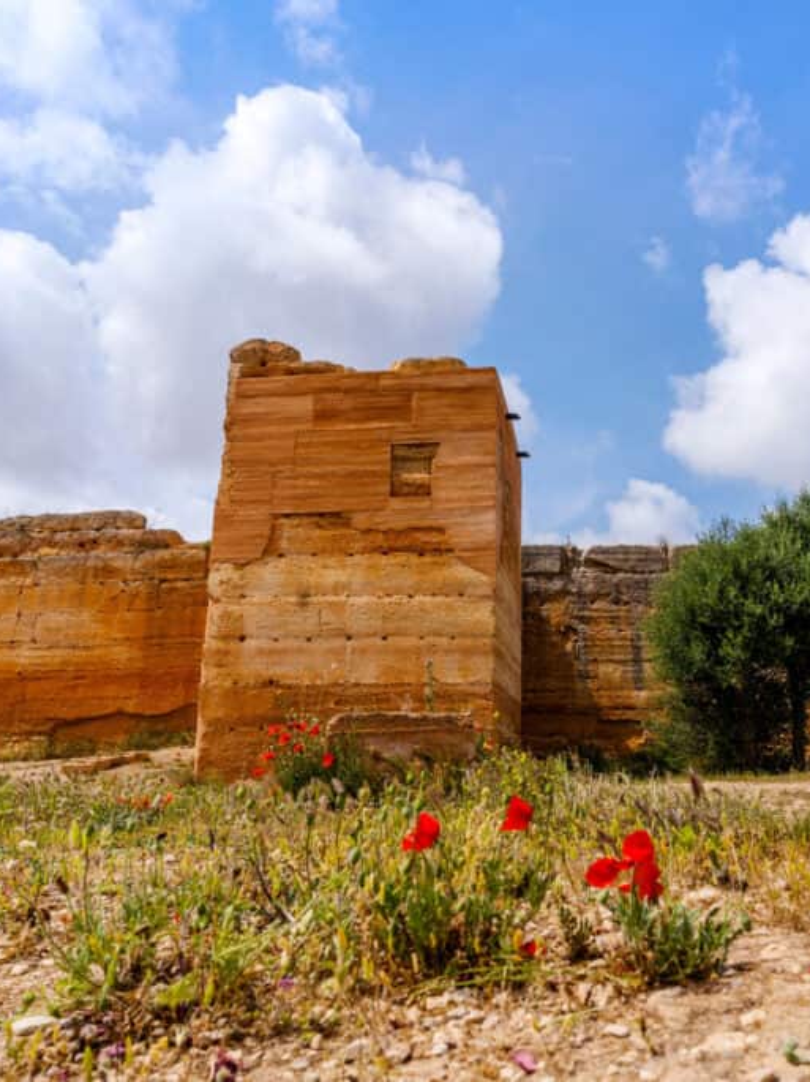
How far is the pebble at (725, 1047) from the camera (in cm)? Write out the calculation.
Edge pixels: (692, 1048), (751, 1044)
True span ≈ 14.1 cm
Span in pixels = √((751 - 692)² + (1048 - 1044)²) = 59 px
Focal length ≈ 980 px
Distance from the camera = focal length × true span / span in pixels = 980 × 14.1 / 59 = 234.2 cm
